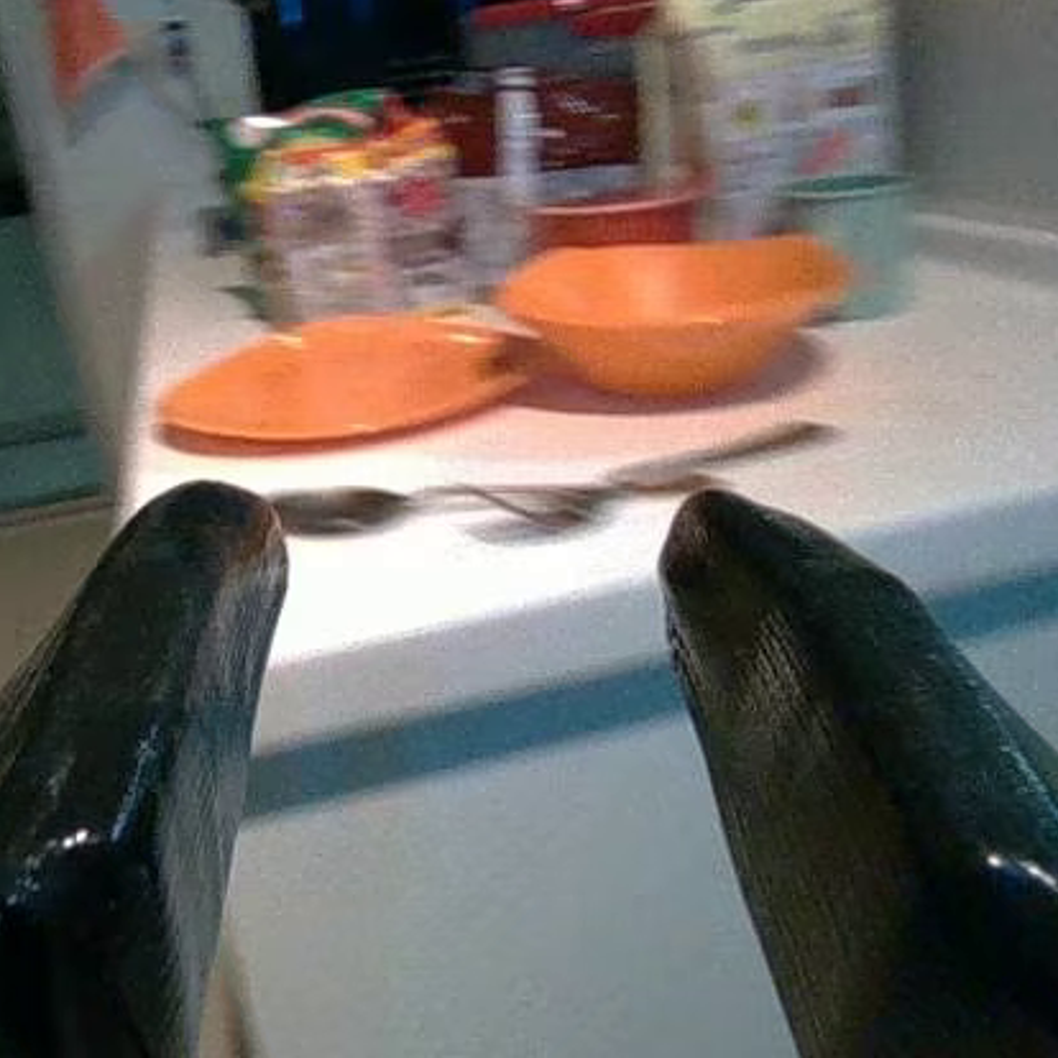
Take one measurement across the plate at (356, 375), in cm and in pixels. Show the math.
Real size: about 22.5 cm
Edges: (160, 404), (521, 352)
Size in the image = sqrt((521 - 160)^2 + (404 - 352)^2) = 365 px
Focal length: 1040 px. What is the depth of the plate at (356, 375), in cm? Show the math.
Depth = focal length * real size / size in the image = 1040 * 22.5 / 365 = 64.1 cm
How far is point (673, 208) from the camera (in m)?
0.664
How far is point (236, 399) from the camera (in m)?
0.629
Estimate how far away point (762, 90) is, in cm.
68.7
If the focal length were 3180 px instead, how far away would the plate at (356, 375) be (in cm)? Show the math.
Depth = focal length * real size / size in the image = 3180 * 22.5 / 365 = 196.0 cm
